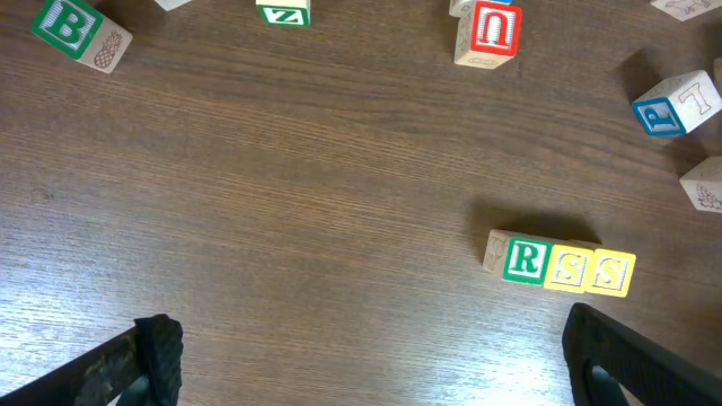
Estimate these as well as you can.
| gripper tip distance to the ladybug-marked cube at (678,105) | 27 cm |
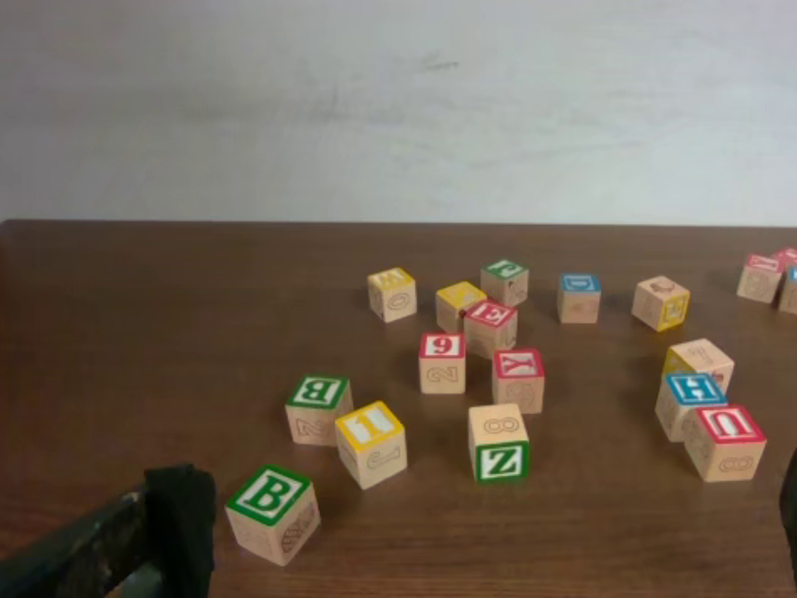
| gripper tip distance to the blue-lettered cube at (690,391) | 27 cm |
